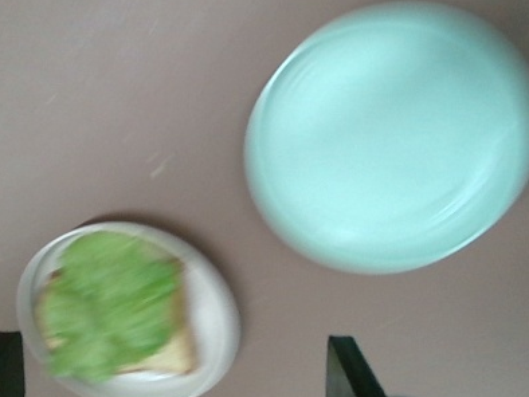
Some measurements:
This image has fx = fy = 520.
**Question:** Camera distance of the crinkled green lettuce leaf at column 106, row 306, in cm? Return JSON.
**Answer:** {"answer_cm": 47.5}

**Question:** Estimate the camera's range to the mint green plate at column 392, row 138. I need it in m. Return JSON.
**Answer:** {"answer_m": 0.399}

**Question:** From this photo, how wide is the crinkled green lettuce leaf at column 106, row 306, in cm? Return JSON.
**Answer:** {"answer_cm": 12.2}

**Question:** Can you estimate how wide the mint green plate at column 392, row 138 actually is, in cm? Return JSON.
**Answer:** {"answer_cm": 21.8}

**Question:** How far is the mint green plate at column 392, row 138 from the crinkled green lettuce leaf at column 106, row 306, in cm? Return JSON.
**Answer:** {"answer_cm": 29.0}

